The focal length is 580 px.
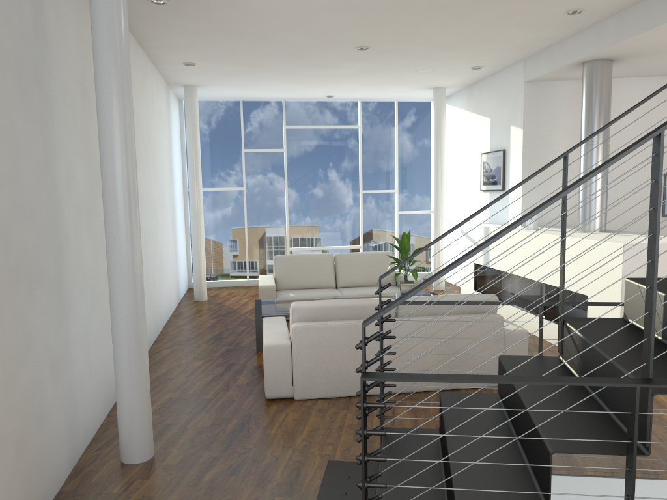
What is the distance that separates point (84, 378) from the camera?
279 cm

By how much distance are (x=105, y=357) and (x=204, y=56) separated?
2.96 metres

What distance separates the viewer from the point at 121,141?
243 cm

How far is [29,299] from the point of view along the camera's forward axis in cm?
214

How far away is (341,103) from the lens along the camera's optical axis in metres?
7.64

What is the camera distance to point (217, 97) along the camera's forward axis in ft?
23.5

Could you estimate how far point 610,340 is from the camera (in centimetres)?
201

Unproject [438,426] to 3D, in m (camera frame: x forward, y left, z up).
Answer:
(2.95, -0.54, -0.82)

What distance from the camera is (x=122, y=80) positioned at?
7.93 feet

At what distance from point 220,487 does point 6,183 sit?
1.42 m

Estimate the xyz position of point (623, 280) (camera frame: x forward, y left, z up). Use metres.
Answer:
(3.63, -1.83, -0.10)

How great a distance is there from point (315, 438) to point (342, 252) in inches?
203

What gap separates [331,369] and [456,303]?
1.10 meters

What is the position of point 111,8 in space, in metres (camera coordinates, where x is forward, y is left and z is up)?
(2.37, 0.91, 1.05)

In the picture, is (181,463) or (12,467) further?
(181,463)

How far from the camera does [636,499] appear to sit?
2.43 m

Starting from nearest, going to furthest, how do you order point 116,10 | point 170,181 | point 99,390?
point 116,10 < point 99,390 < point 170,181

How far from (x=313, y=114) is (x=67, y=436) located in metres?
5.85

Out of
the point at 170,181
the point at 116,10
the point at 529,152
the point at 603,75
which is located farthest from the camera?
the point at 170,181

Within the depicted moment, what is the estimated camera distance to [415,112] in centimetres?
780

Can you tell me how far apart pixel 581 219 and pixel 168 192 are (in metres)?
3.98

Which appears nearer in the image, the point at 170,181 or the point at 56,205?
the point at 56,205

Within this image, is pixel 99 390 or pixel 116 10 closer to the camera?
pixel 116 10
